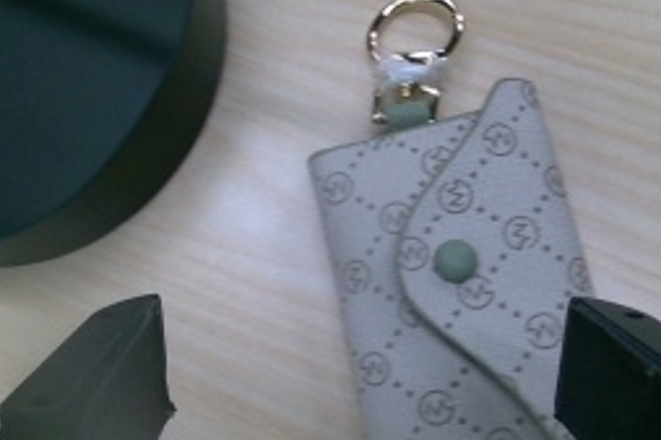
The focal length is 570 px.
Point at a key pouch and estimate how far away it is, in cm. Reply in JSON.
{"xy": [464, 360], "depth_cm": 13.9}
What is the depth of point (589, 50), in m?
0.164
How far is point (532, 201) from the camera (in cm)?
13.9
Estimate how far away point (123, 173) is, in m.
0.159
